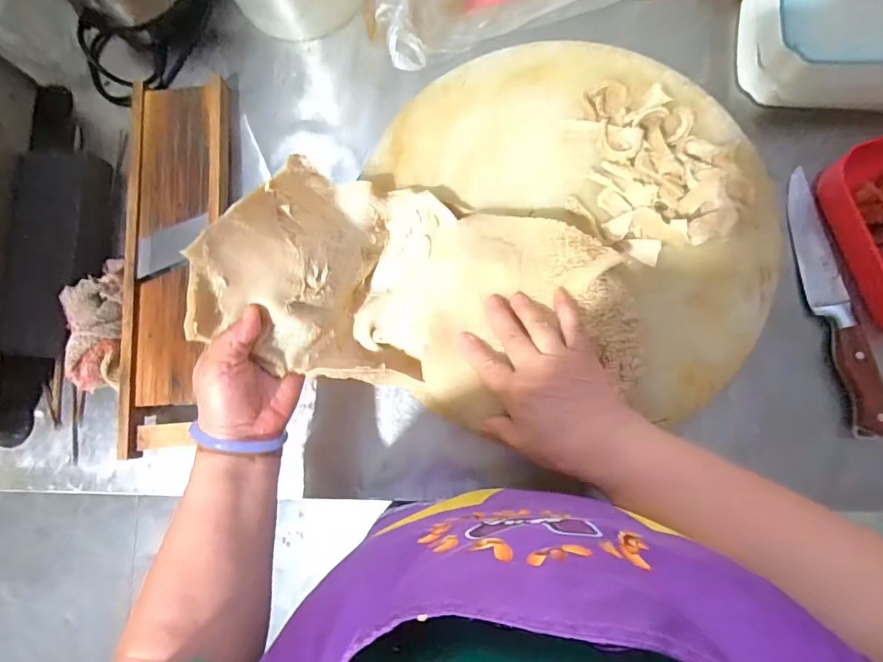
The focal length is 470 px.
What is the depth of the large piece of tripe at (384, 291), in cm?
37.9
